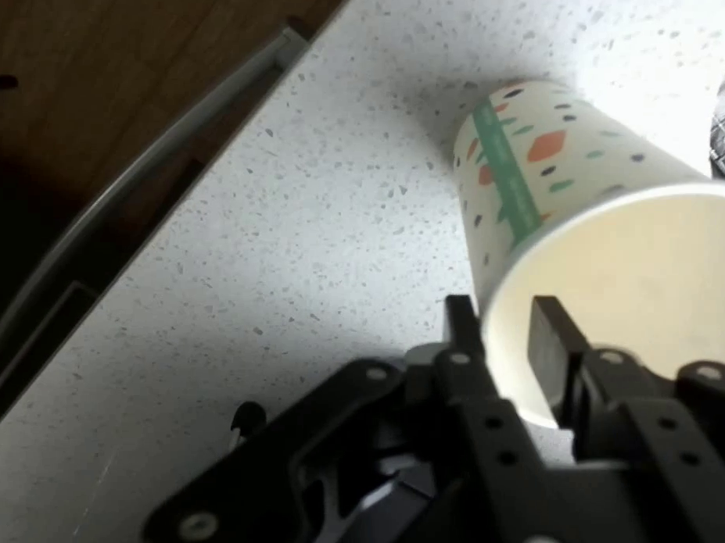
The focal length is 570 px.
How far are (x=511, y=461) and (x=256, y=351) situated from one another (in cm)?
25.2

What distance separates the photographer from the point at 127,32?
1.116 metres

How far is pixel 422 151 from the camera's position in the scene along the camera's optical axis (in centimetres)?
24.4

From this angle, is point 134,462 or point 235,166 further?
point 134,462

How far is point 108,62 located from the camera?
3.793 feet

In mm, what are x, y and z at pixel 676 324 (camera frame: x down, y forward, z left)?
(17, 178, -100)

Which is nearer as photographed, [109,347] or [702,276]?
[702,276]

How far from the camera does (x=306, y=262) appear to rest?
28.5cm

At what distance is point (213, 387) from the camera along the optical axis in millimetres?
346

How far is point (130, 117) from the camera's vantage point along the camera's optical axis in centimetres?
122.1

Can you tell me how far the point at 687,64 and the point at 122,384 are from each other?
0.335 m

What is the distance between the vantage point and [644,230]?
18.6 cm

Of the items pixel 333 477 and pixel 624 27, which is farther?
pixel 624 27

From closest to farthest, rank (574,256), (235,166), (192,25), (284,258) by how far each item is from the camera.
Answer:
1. (574,256)
2. (235,166)
3. (284,258)
4. (192,25)

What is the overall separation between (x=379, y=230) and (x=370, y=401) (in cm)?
16.5

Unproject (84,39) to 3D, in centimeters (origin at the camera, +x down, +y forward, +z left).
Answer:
(-44.6, 113.5, 53.1)

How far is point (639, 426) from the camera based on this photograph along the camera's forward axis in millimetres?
94

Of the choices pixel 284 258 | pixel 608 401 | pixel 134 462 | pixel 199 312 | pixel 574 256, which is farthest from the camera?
pixel 134 462

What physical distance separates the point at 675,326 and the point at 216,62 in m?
1.117

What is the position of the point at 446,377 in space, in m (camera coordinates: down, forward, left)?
(0.022, 0.120, -0.018)

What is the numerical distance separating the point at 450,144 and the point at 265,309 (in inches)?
5.20

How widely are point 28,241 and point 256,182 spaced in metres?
1.160

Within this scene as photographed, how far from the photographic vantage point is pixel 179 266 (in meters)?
0.293
